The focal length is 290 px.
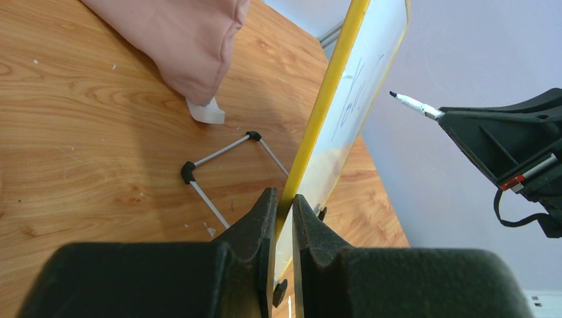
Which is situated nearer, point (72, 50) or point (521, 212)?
point (72, 50)

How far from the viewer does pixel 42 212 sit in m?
0.193

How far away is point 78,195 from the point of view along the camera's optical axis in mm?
214

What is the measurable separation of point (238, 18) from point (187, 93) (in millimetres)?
98

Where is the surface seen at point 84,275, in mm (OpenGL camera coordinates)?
(-23, -13, -32)

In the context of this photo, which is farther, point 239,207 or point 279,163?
point 279,163

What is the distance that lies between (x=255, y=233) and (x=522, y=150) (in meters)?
0.281

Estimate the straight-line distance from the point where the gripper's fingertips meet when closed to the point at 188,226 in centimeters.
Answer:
16.3

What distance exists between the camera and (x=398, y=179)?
0.839m

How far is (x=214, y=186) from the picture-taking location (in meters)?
0.322

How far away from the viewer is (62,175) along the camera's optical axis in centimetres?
21.1

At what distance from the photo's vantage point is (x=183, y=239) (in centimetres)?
26.6

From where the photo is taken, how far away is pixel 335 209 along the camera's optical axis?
20.51 inches

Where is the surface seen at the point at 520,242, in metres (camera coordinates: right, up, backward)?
(0.574, -0.196, -0.691)

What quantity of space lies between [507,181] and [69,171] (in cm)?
37.2

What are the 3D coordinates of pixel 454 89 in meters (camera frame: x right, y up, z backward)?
(0.454, 0.194, -0.762)

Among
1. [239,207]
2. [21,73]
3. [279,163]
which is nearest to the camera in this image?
[21,73]

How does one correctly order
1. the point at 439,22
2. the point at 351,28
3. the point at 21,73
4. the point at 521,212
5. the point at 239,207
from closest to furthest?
the point at 351,28, the point at 21,73, the point at 239,207, the point at 521,212, the point at 439,22

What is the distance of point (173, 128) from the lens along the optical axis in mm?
312

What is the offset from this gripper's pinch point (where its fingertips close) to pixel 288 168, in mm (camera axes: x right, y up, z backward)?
(5, 8, -309)

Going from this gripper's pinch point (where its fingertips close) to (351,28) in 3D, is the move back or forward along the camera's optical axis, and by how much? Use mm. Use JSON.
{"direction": "back", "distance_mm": 46}

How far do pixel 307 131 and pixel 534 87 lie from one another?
0.823 meters

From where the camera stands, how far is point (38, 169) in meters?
0.202

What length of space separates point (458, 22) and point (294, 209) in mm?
881

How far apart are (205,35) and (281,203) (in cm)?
24.0

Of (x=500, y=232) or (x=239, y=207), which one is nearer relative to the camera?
(x=239, y=207)

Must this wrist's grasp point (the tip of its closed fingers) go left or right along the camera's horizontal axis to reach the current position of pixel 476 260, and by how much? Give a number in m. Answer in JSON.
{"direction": "right", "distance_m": 0.024}
